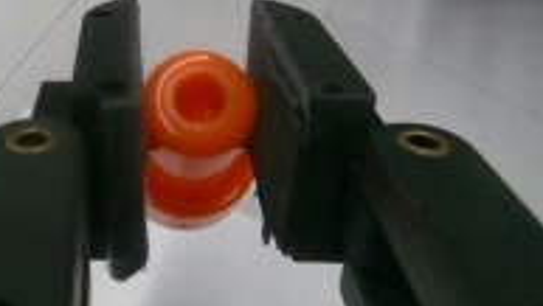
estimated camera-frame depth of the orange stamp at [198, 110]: 11 centimeters
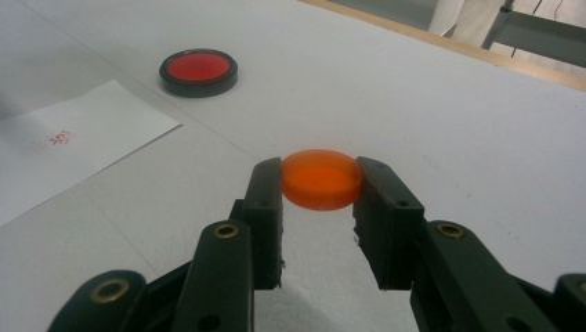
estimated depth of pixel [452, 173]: 21 centimeters
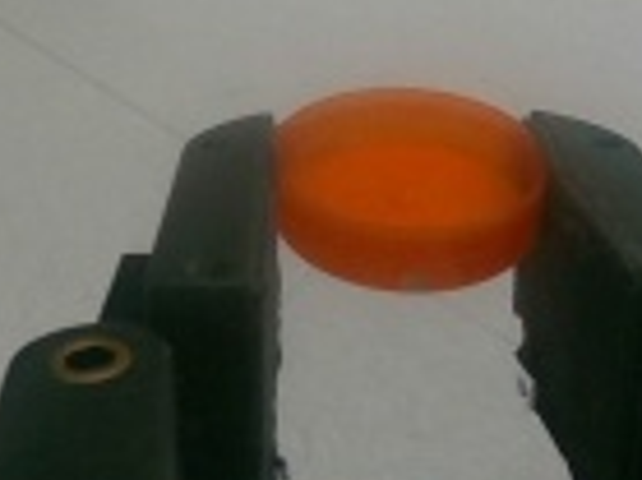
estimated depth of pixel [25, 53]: 23 centimeters
